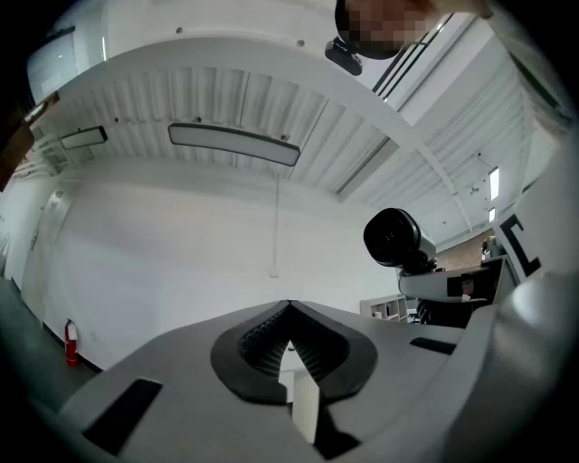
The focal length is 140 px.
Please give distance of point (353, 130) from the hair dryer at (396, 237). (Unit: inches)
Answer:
About 62 in apart.
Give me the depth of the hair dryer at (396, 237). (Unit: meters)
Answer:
Approximately 0.13 m.
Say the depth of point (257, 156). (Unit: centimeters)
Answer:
113 cm, roughly.
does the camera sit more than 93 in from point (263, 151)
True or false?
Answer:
False
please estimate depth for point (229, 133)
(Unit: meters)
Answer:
Somewhere near 0.90 m.
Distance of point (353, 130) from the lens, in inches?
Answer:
Close to 45 in.
